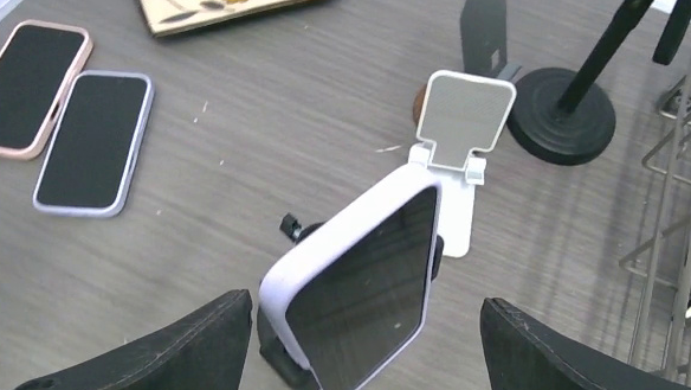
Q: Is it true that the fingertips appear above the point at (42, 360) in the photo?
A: yes
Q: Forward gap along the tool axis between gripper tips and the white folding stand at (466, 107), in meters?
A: 0.228 meters
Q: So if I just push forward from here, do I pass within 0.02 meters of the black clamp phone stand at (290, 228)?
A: no
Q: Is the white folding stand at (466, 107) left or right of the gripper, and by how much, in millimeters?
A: right by 73 millimeters
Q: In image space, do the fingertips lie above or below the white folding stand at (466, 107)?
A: below
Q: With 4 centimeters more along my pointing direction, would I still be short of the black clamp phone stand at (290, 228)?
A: yes
